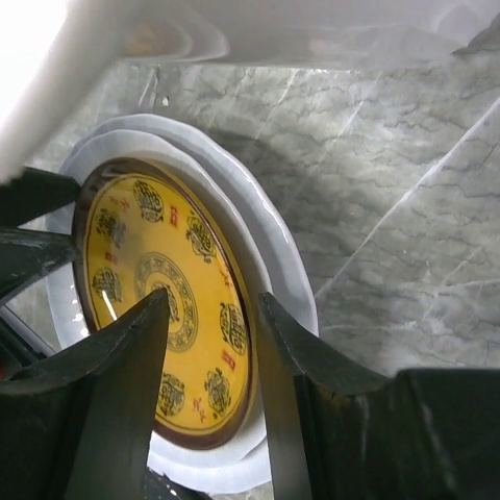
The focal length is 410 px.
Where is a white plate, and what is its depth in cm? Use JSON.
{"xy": [118, 143], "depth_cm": 20.2}
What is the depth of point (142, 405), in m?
0.10
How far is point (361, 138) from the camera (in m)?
0.17
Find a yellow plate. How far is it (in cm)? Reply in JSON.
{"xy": [148, 236], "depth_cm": 21.4}
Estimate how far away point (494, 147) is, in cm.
14.6
